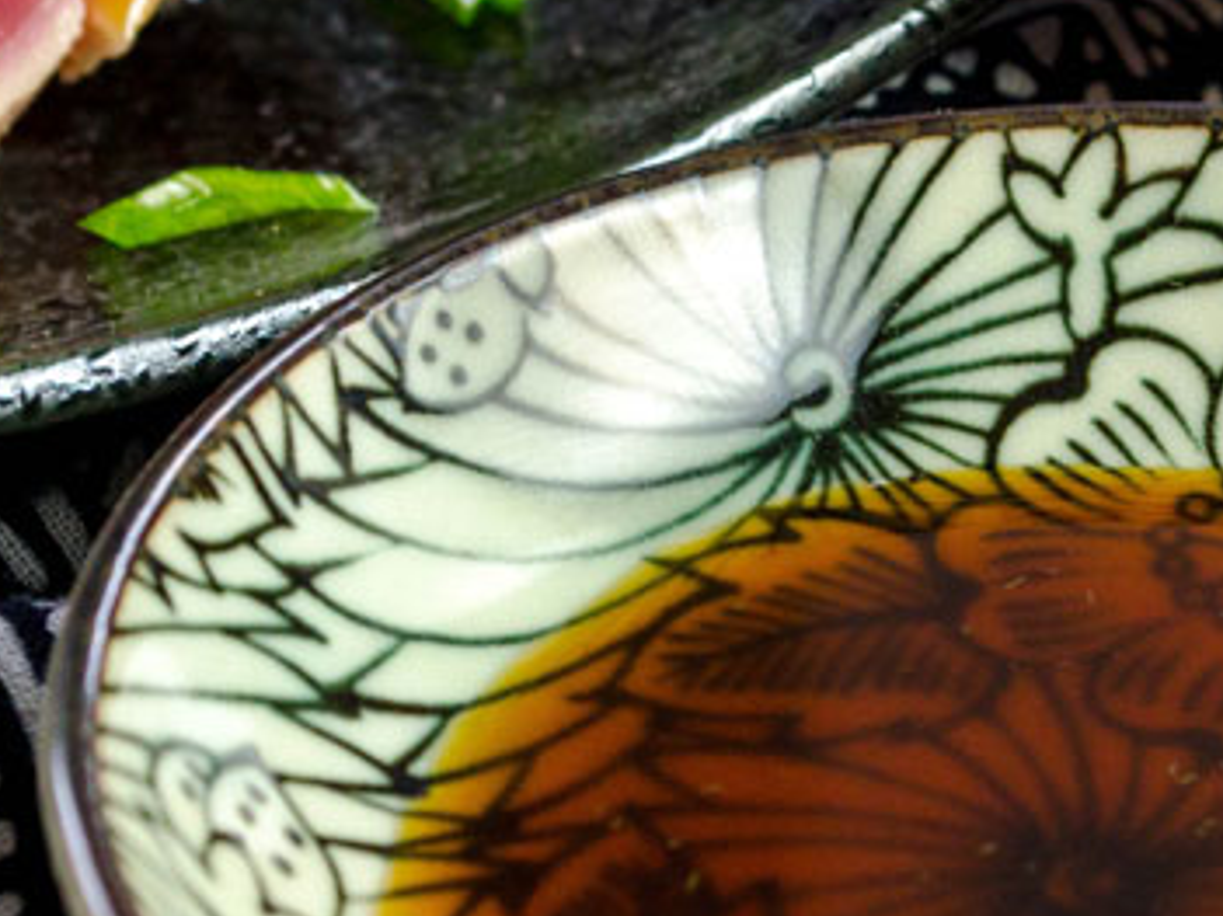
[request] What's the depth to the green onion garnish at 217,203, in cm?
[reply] approx. 27.5 cm
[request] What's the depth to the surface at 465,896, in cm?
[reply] approx. 20.9 cm
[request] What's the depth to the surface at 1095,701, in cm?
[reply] approx. 22.2 cm
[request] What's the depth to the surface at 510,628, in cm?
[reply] approx. 23.2 cm
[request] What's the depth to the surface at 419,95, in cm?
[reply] approx. 30.6 cm
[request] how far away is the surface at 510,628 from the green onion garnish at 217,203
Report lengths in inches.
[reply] approx. 2.2 in
